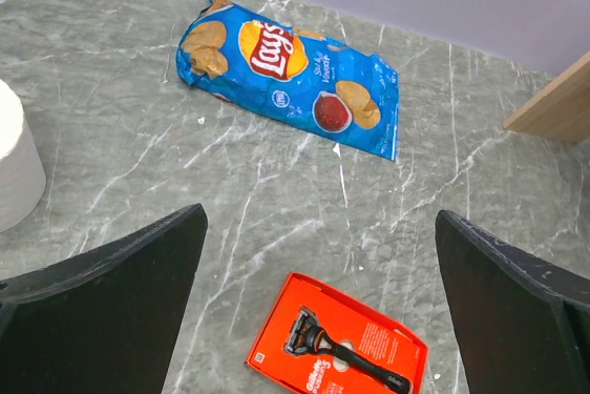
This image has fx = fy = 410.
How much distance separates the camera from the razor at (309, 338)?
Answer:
399 mm
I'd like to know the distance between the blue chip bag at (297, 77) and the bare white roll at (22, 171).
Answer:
317 mm
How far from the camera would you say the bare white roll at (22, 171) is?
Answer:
328 mm
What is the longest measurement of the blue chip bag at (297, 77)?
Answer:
304 mm
